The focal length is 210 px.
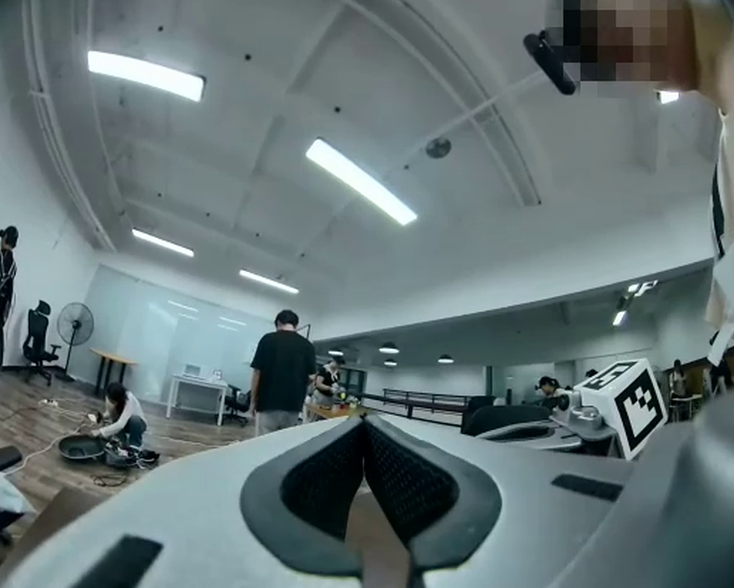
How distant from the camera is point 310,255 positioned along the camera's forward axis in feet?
14.523

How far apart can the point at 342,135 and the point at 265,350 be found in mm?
2318

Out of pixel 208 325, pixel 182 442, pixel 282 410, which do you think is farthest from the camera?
pixel 208 325

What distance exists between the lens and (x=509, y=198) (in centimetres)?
242.8

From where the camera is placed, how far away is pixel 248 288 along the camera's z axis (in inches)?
184.74

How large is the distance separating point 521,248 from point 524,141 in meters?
1.159

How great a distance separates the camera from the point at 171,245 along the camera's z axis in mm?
2884

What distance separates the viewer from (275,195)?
304.1 cm

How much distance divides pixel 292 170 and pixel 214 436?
12.941ft

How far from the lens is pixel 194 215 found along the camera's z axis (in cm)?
327.2

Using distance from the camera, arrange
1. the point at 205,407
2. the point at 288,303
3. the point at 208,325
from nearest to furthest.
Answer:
the point at 205,407 → the point at 208,325 → the point at 288,303

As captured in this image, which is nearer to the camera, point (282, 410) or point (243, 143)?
point (282, 410)

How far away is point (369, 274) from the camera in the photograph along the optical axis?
13.881 feet

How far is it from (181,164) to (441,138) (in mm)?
3516

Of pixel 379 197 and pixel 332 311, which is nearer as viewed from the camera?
pixel 379 197

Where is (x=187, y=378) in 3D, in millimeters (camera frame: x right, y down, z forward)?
(-2994, 1364, 2759)

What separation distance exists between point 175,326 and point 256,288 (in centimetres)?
201.0

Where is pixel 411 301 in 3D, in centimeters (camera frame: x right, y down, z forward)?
(69.0, 10.6, 327.8)

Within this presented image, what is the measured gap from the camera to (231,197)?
118.77 inches

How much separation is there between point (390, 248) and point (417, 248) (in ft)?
2.128

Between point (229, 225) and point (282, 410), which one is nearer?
point (282, 410)

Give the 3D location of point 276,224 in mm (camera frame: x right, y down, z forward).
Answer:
(-1614, -1279, 3628)

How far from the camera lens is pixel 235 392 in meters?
3.313
